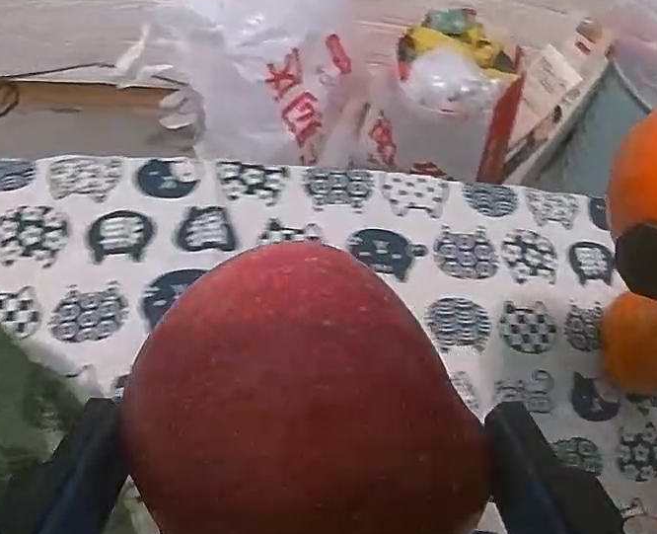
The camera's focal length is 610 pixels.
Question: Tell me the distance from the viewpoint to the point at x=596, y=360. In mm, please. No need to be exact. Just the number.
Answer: 356

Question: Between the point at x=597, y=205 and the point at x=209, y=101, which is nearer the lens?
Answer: point at x=597, y=205

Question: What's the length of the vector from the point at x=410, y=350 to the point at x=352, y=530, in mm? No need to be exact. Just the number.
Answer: 30

